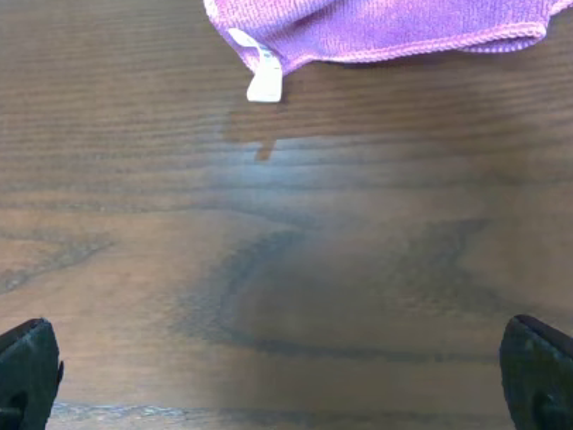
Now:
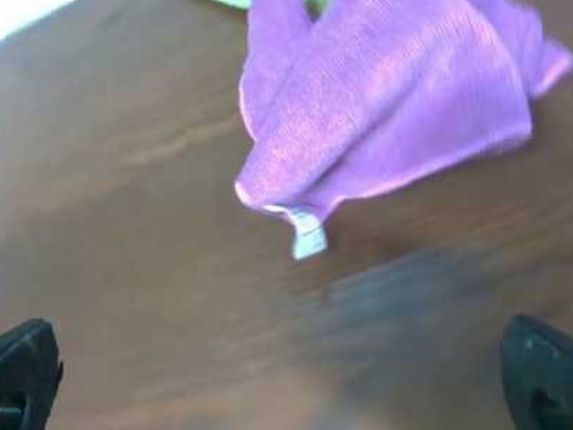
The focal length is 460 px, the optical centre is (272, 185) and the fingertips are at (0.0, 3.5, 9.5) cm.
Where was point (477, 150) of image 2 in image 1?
[480, 40]
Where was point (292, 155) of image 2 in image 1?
out of view
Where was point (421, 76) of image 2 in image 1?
out of view
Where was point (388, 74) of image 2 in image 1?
out of view
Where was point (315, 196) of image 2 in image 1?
[283, 45]
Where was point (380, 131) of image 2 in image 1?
out of view
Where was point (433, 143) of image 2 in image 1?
[436, 21]
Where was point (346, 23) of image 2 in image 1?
out of view
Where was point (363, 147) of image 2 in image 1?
[355, 3]
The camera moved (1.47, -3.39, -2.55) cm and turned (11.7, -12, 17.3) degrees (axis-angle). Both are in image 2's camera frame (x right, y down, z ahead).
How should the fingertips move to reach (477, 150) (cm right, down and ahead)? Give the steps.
In image 1: (480, 40)
Lens distortion: small
Without the rotation = (480, 40) rotated by (-11.7, 12, -17.3) degrees = (547, 55)
Parallax in y = 55 - 150 = -95 px
Pixels from centre = 55 - 185 = -130 px
Depth = (focal length × move down - pixels from centre × move ahead) / parallax = (460 × (-3.39) - (-130) × (-2.55)) / (-95) = (-1559.4 - 331.5) / (-95) = -1890.9 / (-95) = 19.9 cm
Right of the camera = (x - centre x) × depth / focal length = (477 - 272) × 19.9 / 460 = 8.9 cm
Down from the camera = (y - centre y) × depth / focal length = (150 - 185) × 19.9 / 460 = -1.5 cm
From the fingertips = (right, down, depth) - fingertips = (8.9, -1.5, 19.9) - (0.0, 3.5, 9.5) = (8.9, -5.0, 10.4) cm
Between the fingers? no
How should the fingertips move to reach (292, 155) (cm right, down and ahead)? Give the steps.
In image 1: out of view, so can't triangulate
Depth ≈ 21.7 cm
Right of the camera = (x - centre x) × depth / focal length = (292 - 272) × 21.7 / 460 = 0.9 cm
Down from the camera = (y - centre y) × depth / focal length = (155 - 185) × 21.7 / 460 = -1.4 cm
From the fingertips = (right, down, depth) - fingertips = (0.9, -1.4, 21.7) - (0.0, 3.5, 9.5) = (0.9, -4.9, 12.2) cm
Between the fingers? no
